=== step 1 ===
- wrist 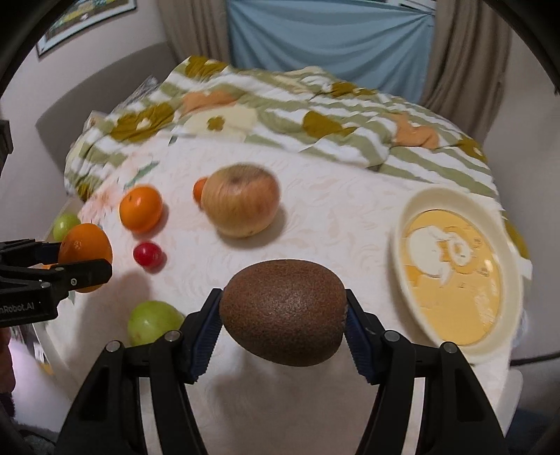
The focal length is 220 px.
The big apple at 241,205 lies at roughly 16.6 centimeters from the camera.
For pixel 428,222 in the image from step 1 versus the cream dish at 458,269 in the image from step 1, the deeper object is pixel 428,222 in the image from step 1.
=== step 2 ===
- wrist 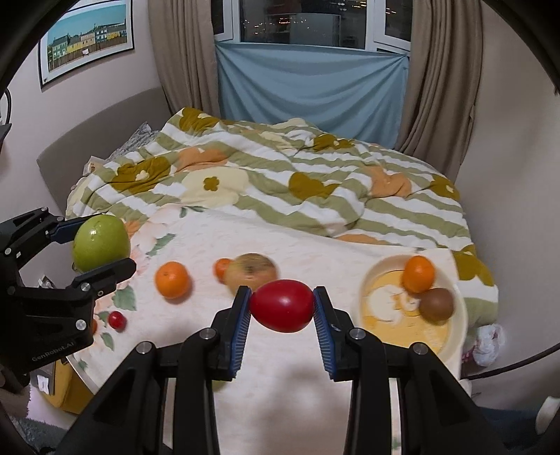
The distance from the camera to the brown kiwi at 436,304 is 24.3 centimeters.
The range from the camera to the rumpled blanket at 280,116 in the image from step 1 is 63.7 centimeters.
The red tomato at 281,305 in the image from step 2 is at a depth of 10.1 centimeters.
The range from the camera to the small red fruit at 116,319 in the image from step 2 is 24.9 centimeters.
